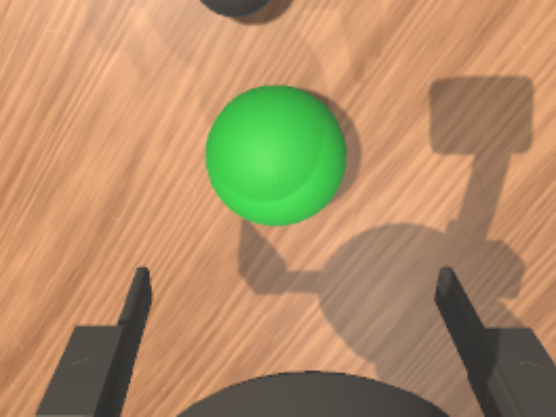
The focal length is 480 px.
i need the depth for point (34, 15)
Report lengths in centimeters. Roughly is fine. 23 centimeters.
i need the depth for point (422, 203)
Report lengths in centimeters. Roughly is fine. 27 centimeters.
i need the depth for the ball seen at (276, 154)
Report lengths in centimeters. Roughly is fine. 20 centimeters.
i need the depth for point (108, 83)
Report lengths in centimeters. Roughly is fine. 25 centimeters.
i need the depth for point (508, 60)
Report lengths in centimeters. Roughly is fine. 24 centimeters.
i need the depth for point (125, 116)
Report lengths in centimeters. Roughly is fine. 26 centimeters.
